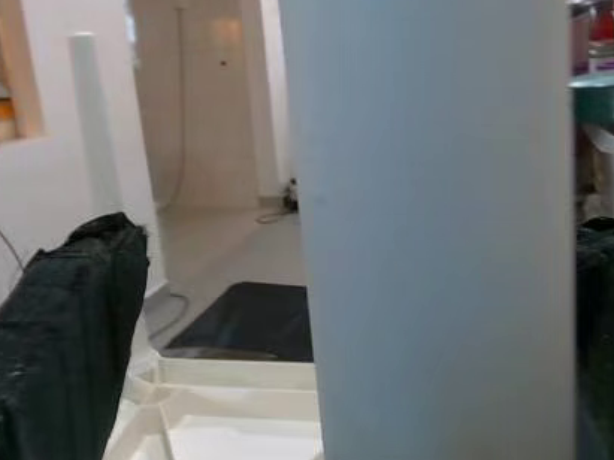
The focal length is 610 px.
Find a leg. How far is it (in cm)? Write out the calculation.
Location: (417, 191)
Edges: (299, 179), (571, 174)
Apparent span = sqrt((571 - 299)**2 + (179 - 174)**2) = 272 px
True span ~ 3.3 cm
Distance from the camera = focal length * true span / apparent span = 610 * 3.3 / 272 = 7.4 cm
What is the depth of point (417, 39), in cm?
6.5
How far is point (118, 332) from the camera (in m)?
0.088
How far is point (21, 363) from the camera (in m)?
0.063
